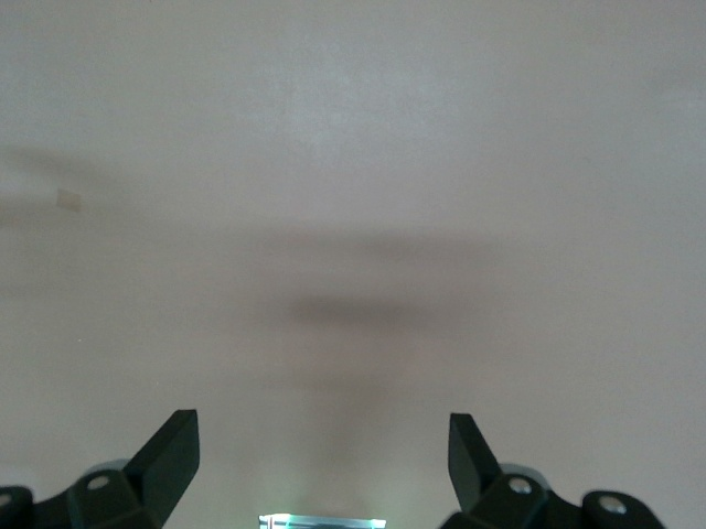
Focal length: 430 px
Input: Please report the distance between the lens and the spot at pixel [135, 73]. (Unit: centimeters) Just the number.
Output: 50.6
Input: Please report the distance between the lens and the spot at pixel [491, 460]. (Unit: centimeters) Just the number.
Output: 11.6
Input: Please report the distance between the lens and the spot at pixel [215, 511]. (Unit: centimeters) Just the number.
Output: 65.6
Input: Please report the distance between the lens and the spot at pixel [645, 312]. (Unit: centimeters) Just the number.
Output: 57.5
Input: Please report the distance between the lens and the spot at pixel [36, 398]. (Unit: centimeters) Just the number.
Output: 60.9
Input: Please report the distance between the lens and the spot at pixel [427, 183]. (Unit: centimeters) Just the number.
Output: 53.5
